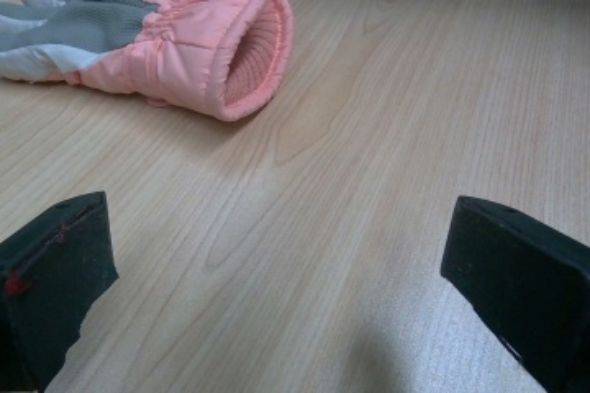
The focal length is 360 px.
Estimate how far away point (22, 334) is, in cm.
6.1
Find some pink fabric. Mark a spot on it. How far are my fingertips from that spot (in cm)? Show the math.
Where the fingertips would meet: at (274, 220), depth ≈ 11.4 cm
Pink fabric: at (204, 61), depth ≈ 15.9 cm
Forward = object depth - fingertip depth = 15.9 - 11.4 = 4.5 cm
Right of the fingertips ≈ -2.8 cm
Down from the fingertips ≈ -6.8 cm
Distance = √(forward² + right² + down²) = √(4.5² + (-2.8)² + (-6.8)²) = 8.6 cm
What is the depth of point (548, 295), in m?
0.064
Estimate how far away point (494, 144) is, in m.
0.164
